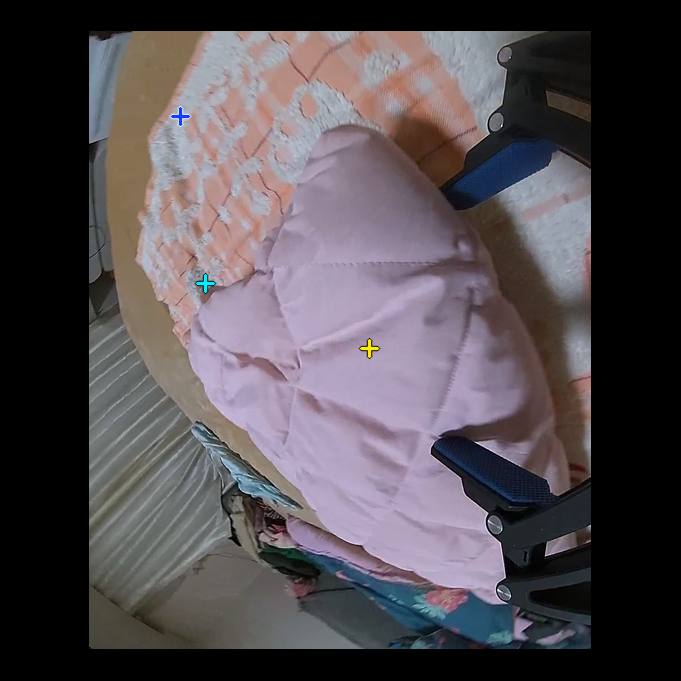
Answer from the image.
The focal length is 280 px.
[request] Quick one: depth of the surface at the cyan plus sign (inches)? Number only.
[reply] 11.3
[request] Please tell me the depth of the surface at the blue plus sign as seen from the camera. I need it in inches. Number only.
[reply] 6.7
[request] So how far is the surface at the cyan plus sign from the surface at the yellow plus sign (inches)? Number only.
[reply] 10.2
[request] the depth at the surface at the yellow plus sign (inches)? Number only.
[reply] 3.8
